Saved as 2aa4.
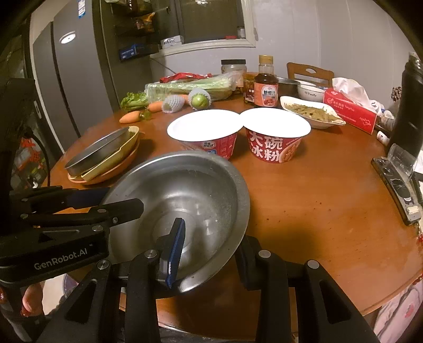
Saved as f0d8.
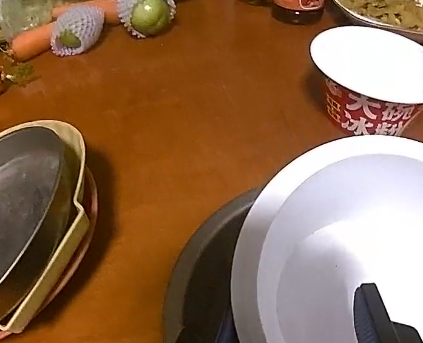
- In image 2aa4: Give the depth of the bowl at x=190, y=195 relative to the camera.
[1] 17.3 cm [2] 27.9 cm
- [1]
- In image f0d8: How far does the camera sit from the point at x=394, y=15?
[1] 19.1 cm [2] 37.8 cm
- [2]
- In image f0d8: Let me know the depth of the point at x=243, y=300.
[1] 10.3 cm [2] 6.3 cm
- [1]
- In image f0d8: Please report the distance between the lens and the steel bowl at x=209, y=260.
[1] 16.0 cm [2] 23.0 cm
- [1]
